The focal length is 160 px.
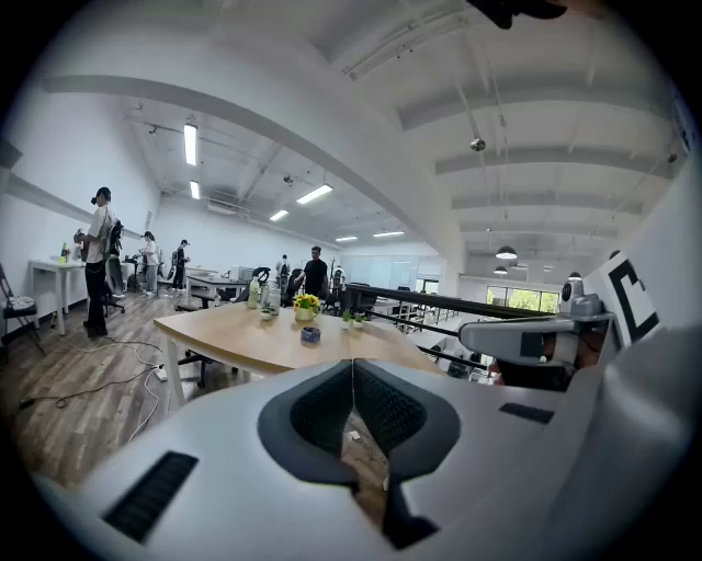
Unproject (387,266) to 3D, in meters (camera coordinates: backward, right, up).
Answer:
(-5.761, 1.283, 0.517)

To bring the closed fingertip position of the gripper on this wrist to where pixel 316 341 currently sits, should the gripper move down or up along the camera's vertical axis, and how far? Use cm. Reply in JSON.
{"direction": "down", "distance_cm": 20.9}

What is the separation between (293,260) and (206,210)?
355.0 cm

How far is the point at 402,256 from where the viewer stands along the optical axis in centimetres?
561.6

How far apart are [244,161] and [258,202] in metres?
2.366

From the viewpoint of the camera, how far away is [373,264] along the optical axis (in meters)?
6.046

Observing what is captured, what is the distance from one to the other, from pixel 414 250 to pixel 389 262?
37.12 inches

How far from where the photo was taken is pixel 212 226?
435.8cm

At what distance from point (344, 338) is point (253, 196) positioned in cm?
604.1

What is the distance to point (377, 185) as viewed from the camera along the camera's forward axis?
71.30 inches

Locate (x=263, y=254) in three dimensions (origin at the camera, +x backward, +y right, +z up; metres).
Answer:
(-5.569, -3.178, 0.970)

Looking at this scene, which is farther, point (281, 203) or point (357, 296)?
point (281, 203)

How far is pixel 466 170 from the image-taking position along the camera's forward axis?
261.7 centimetres

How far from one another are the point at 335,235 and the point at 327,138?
216.56 inches

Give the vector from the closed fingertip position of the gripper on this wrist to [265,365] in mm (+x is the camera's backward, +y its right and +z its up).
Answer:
(-336, -271, -206)

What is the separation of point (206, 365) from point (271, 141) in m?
3.675

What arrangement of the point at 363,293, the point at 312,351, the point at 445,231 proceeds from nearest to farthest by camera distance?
the point at 312,351 → the point at 363,293 → the point at 445,231

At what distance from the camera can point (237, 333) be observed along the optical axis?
585 mm

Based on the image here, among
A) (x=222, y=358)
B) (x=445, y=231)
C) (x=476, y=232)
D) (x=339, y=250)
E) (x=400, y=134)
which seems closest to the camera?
(x=222, y=358)

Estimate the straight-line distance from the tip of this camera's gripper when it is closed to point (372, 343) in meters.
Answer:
0.725

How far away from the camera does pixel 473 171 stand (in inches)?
102.39

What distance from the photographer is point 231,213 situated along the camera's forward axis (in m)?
4.640

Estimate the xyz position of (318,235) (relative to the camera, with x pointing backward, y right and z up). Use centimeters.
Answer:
(-686.8, -140.2, 198.9)

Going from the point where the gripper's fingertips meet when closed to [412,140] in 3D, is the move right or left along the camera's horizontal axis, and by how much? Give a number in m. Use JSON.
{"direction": "right", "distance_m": 1.085}

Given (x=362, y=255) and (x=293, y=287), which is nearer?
(x=293, y=287)

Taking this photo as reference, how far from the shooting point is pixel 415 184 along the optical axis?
2508 millimetres
